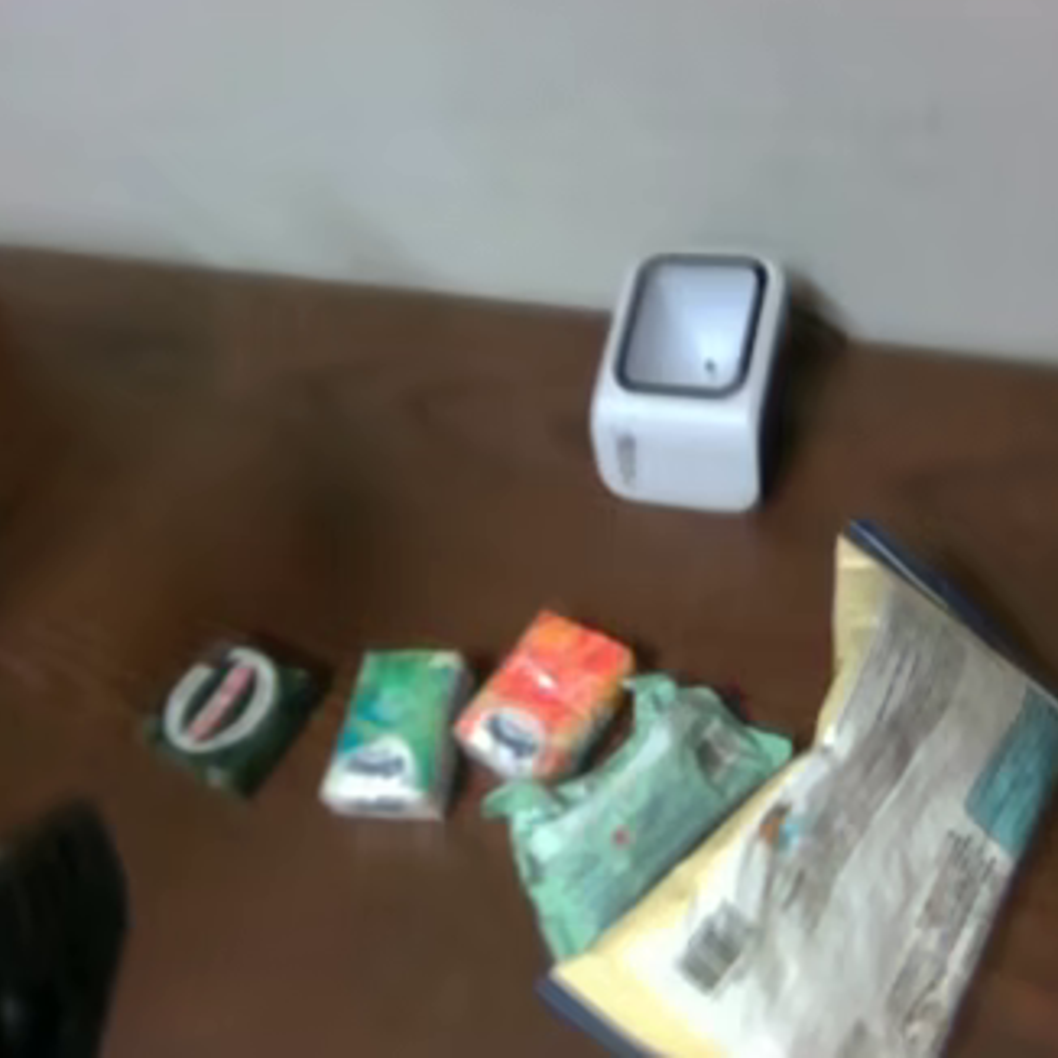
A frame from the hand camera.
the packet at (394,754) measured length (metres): 0.076
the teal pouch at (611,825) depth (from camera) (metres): 0.410
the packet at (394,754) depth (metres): 0.463
